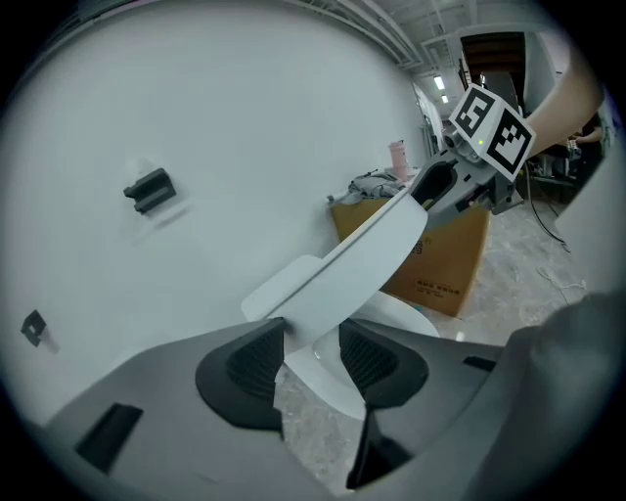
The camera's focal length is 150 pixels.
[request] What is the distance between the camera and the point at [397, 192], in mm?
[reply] around 603 mm
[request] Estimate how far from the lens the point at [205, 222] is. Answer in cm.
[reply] around 54.9 cm
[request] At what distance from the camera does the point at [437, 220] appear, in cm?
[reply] around 16.0 cm
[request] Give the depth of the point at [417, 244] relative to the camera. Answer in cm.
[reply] around 61.3 cm
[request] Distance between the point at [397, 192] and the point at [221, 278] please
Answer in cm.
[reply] around 91.7 cm
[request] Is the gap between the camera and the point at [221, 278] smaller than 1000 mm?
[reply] yes
